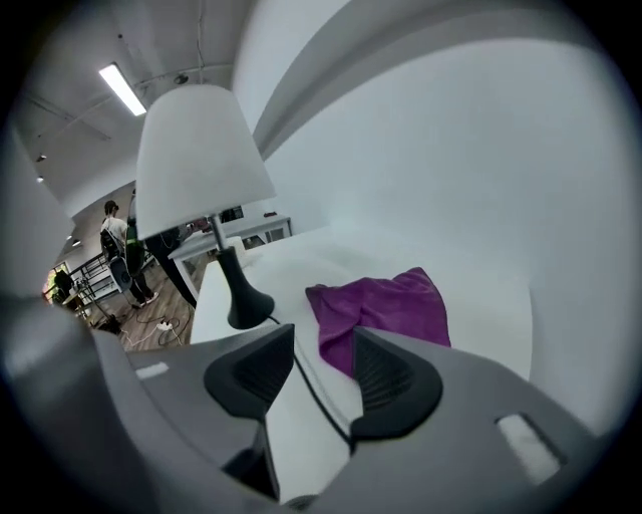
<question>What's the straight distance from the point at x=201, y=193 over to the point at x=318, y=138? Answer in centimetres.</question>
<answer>69.2 cm.</answer>
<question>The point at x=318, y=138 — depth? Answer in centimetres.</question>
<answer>60.1 cm.</answer>
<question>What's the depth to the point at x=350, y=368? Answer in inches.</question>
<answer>6.1 in.</answer>
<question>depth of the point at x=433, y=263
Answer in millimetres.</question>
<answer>339 mm.</answer>
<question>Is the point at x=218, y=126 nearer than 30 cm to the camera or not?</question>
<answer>Yes.</answer>
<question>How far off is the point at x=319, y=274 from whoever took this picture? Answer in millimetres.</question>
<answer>370 mm.</answer>
